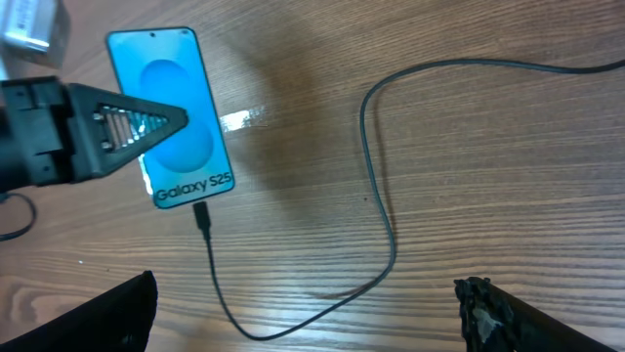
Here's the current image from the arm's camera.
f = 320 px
the spot at pixel (572,298) z distance from camera (inches): 10.0
the spot at pixel (50,110) camera depth (inches): 7.8
the spot at pixel (359,221) / the spot at pixel (32,155) distance (inches): 10.2
direct distance the spot at pixel (50,110)–the spot at pixel (587,241) (inches): 15.5
depth at the spot at pixel (32,155) (inches): 7.8
depth at the spot at pixel (587,241) (inches): 9.6
closest to lens, the spot at pixel (99,255) or the spot at pixel (573,237): spot at pixel (573,237)
spatial distance the spot at pixel (572,298) to the spot at pixel (573,237) (inches): 2.0
